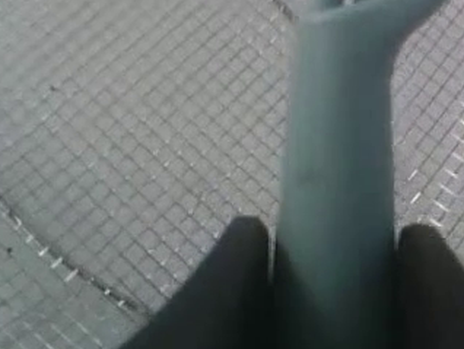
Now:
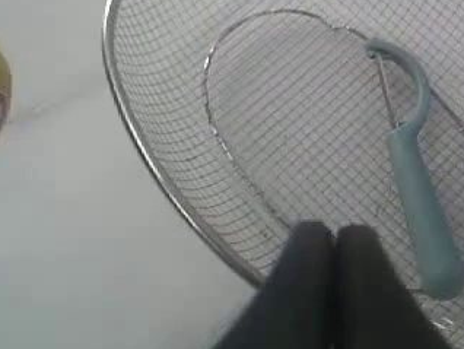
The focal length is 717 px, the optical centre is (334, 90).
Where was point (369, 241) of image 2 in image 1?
on the gripper
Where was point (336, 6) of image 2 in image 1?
out of view
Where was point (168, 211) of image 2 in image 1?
out of view
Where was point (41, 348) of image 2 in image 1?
out of view
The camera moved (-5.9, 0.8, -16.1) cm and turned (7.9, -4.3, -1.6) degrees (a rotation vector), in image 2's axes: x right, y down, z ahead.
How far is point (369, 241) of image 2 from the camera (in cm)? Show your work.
In image 1: it moves with the camera, so can't triangulate
Estimated depth ≈ 11.0 cm
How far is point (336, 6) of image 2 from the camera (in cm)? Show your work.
In image 1: out of view, so can't triangulate
Estimated depth ≈ 48.1 cm
